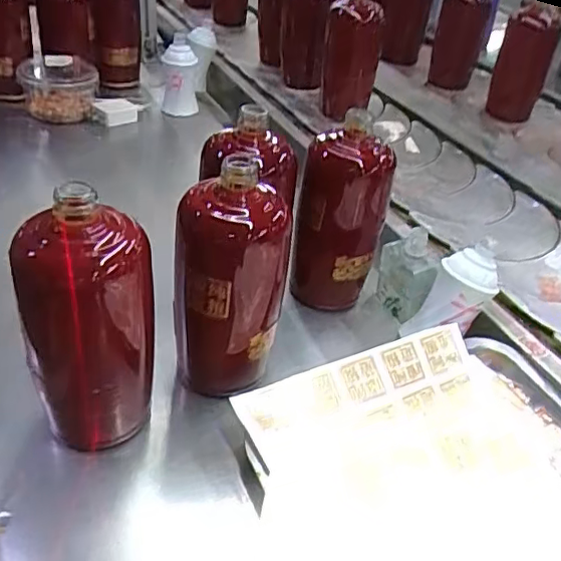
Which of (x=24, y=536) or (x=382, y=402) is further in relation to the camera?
(x=382, y=402)

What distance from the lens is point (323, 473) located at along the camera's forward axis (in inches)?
16.52

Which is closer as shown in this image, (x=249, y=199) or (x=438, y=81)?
(x=249, y=199)

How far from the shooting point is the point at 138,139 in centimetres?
97.2

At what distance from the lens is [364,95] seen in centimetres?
95.9

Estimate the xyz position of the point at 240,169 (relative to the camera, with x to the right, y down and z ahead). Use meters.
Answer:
(-0.028, -0.076, 0.411)

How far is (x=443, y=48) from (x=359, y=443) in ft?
2.971

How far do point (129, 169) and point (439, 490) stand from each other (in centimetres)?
75.4

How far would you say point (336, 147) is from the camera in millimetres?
546

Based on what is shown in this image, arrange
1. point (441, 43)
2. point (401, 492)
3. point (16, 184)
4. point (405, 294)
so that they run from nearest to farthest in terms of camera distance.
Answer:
1. point (401, 492)
2. point (405, 294)
3. point (16, 184)
4. point (441, 43)

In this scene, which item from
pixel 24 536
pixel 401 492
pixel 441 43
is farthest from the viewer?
pixel 441 43

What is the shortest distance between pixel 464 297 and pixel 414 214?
0.204 meters

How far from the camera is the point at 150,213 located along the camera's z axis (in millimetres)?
1067

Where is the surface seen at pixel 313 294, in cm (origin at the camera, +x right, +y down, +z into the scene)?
(3.4, 1.4, 61.2)

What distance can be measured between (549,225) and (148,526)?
0.580 meters

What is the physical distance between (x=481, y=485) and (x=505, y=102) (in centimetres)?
77.7

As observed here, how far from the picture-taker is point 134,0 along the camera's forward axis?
1.094 m

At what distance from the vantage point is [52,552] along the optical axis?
376 millimetres

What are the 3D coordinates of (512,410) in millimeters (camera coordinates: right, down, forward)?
(191, 107, 491)

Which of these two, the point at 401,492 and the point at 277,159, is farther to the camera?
the point at 277,159

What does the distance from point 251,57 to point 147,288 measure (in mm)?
916

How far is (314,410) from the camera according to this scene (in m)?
0.460

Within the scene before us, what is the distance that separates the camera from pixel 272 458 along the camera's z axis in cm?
41.9
